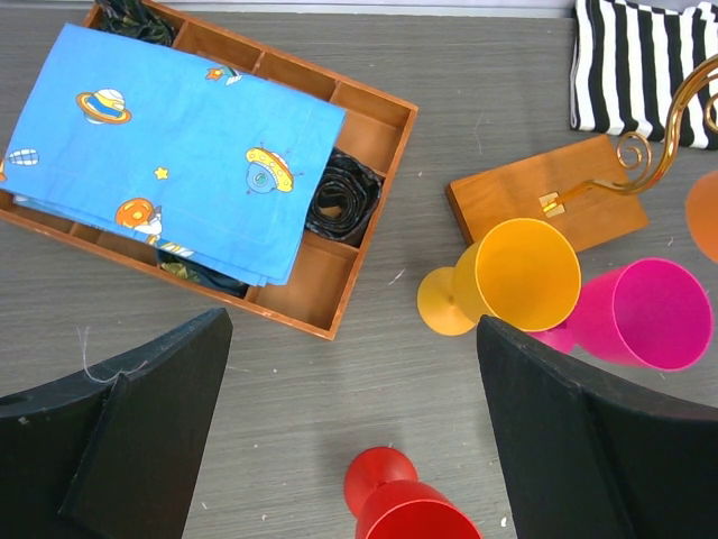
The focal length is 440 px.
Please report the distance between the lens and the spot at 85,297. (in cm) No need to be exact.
approximately 43 cm

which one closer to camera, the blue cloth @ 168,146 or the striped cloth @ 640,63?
the blue cloth

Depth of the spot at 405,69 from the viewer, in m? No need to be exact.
approximately 0.52 m

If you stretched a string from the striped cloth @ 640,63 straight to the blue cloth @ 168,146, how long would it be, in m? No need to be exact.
approximately 0.58 m

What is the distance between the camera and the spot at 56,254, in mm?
approximately 433 mm

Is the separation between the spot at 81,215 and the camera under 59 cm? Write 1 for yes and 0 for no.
1

